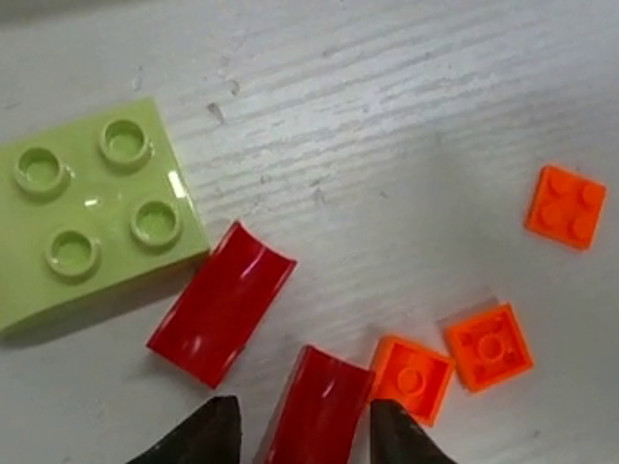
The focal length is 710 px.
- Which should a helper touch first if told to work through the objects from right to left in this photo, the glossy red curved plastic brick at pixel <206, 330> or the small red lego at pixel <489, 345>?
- The small red lego.
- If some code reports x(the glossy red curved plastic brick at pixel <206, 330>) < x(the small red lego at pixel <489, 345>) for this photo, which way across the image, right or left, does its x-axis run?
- Right.
